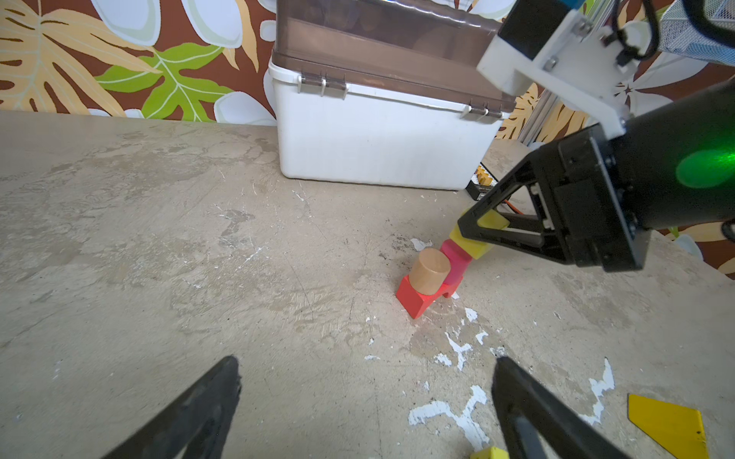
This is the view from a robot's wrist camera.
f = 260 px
[request] Gripper shoves the tan cylinder at (430, 270) sideways, camera view: which way does it go, left or right?
[reply] right
[request] Would nudging the red slab at (414, 302) a little to the left in the camera's view make the gap between the red slab at (414, 302) and the gripper larger or smaller?
[reply] smaller
[request] Seen from the wrist camera, should the robot steer its gripper right or left to approach the pink cylinder at (458, 262)?
[reply] right
